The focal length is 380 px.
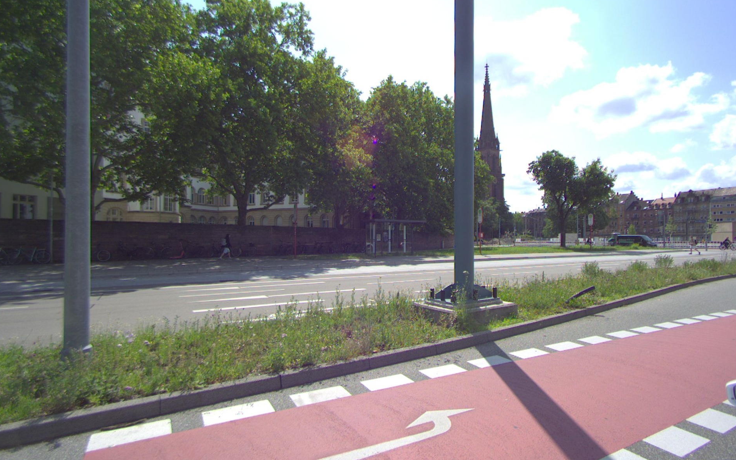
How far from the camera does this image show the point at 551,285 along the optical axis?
8.89m

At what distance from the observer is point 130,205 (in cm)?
4934

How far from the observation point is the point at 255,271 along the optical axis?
17897 millimetres

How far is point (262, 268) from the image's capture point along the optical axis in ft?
62.0

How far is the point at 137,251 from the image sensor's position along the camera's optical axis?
23027mm

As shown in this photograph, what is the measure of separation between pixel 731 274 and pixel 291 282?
1628 centimetres

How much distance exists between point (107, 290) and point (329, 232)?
23.4 metres

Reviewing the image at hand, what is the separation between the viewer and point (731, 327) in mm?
6078

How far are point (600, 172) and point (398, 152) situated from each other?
26126mm

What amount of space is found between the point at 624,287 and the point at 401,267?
11572 mm

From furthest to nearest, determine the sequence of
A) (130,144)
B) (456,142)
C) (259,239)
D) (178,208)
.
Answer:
(178,208) → (259,239) → (130,144) → (456,142)

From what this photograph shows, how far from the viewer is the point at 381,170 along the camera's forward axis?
3131 cm

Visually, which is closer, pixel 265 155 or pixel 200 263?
pixel 200 263

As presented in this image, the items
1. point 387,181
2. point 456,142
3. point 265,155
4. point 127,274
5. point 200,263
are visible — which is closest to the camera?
point 456,142

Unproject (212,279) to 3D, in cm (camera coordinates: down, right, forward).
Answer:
(180, -591, 1465)

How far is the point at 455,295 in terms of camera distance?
5.84 meters

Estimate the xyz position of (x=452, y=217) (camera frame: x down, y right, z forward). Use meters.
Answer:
(-0.19, 1.39, 6.32)

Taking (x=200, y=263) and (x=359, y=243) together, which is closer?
(x=200, y=263)

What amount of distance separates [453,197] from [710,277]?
12.8 meters

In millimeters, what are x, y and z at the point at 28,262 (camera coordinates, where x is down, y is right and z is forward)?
(1506, -16343, 18694)

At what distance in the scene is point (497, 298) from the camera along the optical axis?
21.3ft

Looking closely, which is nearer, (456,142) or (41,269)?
(456,142)

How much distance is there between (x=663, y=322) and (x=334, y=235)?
3000 cm
